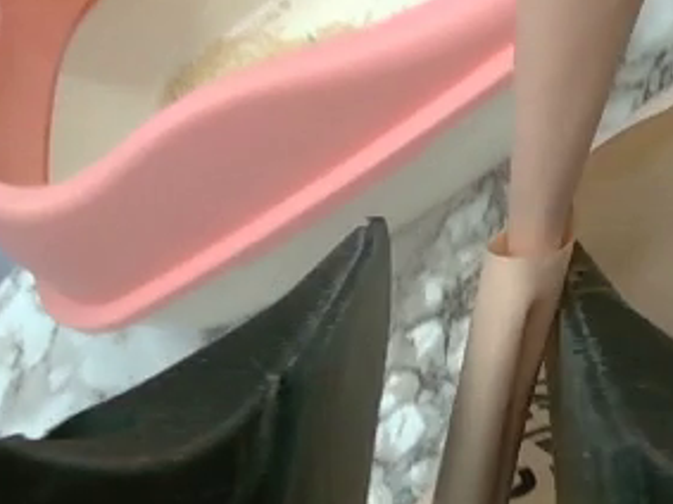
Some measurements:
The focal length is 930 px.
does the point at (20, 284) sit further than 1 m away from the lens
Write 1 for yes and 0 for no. 0
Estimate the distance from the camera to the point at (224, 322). Roughly 0.533 m
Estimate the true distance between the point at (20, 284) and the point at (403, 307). Roughly 0.345 m
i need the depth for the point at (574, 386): Roughly 0.101 m
